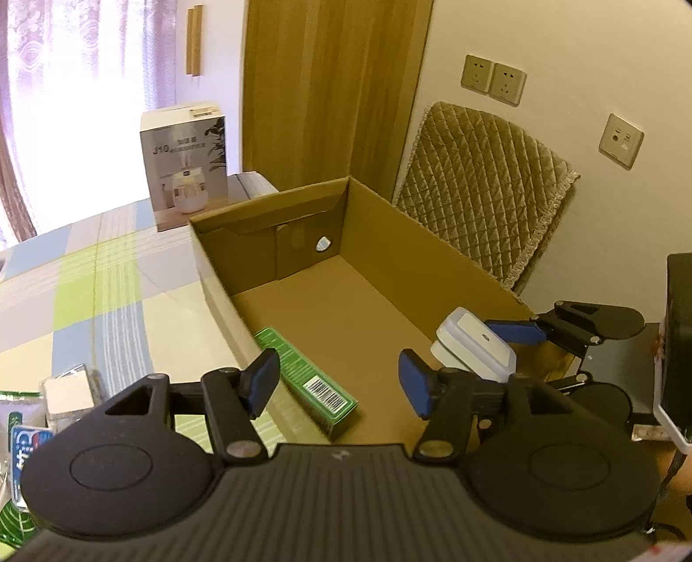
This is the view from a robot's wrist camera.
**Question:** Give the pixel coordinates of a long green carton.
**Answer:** (x=310, y=383)

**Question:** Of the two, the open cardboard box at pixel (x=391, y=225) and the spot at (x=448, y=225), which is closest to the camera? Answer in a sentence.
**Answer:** From the camera's viewpoint, the closer of the open cardboard box at pixel (x=391, y=225) and the spot at (x=448, y=225) is the open cardboard box at pixel (x=391, y=225).

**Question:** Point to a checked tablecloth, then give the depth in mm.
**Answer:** (x=83, y=282), 373 millimetres

